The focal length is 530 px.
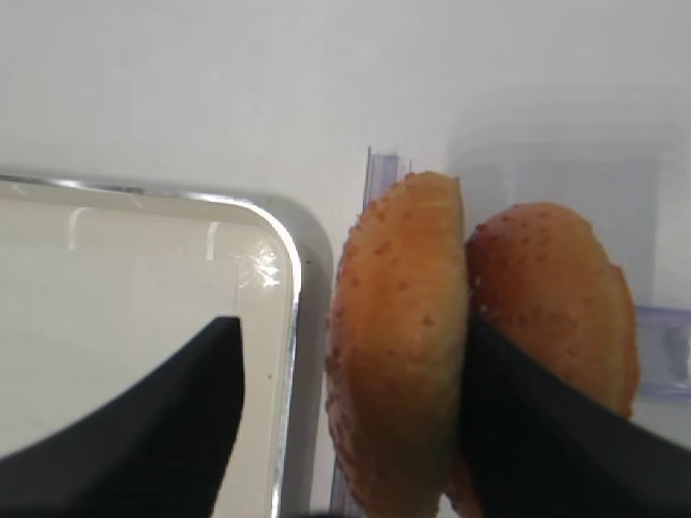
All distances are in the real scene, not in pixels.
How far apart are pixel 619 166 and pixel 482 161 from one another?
0.161 ft

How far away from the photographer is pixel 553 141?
200mm

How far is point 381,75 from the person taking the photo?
0.209 m

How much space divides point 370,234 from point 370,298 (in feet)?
0.059

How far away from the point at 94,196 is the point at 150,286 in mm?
42

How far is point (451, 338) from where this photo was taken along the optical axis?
10.2cm

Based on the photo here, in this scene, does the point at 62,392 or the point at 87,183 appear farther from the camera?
the point at 62,392

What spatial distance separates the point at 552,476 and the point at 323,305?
0.159m

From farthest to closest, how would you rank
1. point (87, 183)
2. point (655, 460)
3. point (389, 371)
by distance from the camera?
point (87, 183) > point (389, 371) > point (655, 460)

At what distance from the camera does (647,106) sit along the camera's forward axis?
195mm

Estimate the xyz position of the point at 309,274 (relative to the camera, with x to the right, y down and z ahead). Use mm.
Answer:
(-16, 13, 214)

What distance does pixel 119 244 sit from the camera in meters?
0.224

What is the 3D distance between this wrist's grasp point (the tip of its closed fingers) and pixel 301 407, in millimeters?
105

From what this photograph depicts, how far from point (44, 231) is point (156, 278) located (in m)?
0.053

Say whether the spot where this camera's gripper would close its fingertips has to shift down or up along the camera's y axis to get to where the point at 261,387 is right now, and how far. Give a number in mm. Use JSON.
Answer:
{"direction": "down", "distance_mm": 35}

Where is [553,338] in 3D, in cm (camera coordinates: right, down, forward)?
(4.4, 2.1, 11.4)

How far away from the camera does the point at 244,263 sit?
0.713ft

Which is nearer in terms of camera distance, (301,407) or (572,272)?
(572,272)

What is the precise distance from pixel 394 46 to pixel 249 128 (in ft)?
0.219

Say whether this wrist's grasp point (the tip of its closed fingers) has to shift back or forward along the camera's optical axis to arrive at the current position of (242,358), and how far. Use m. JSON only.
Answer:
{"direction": "back", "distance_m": 0.018}

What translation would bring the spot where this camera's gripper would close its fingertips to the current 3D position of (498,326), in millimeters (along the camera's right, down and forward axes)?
(35, -5, 1)

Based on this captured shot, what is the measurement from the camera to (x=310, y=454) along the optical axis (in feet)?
0.719

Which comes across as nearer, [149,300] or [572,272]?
[572,272]

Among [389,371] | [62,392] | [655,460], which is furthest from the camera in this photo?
[62,392]

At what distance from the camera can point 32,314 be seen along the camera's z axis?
230 millimetres

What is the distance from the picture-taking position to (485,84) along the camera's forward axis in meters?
0.203

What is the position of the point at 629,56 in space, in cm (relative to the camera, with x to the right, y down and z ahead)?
(10.3, -6.8, 19.5)
